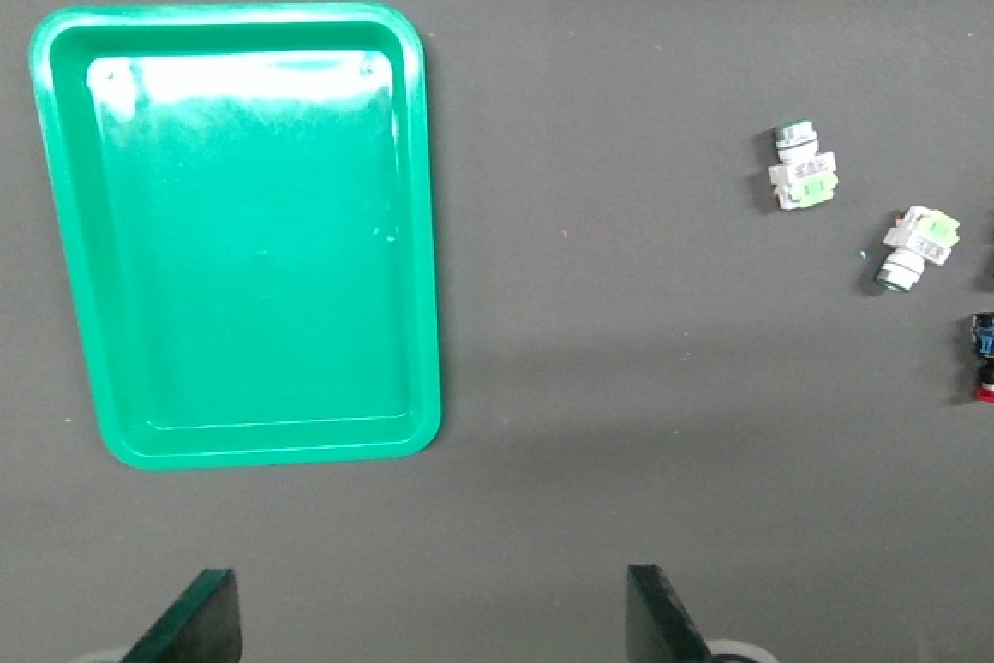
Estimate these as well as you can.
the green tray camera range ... 51.2 centimetres
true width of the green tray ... 26.7 centimetres
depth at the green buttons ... 51.0 centimetres
